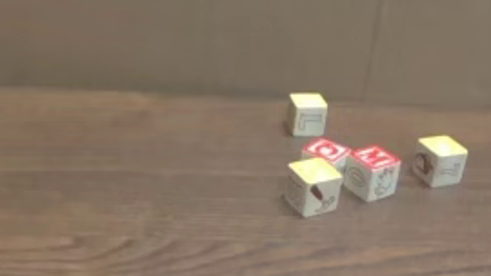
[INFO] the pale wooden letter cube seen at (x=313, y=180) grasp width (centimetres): 3.7
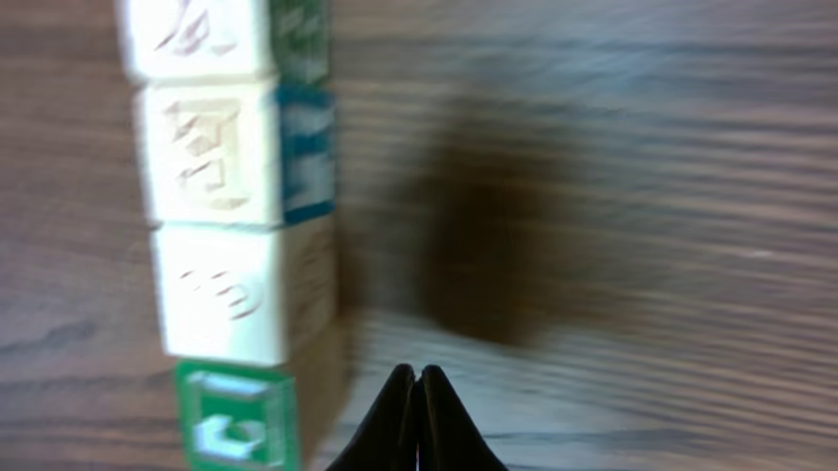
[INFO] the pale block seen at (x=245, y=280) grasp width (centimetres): 4.1
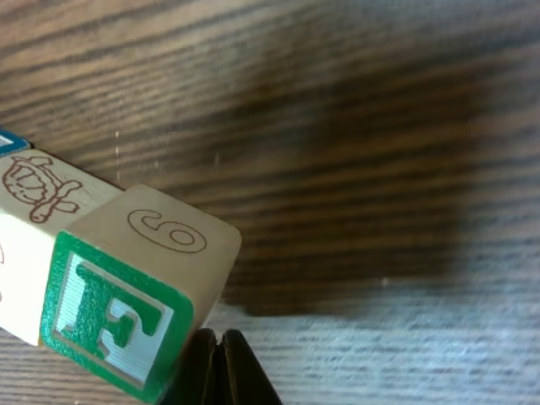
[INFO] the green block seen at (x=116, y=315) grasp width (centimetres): 2.9
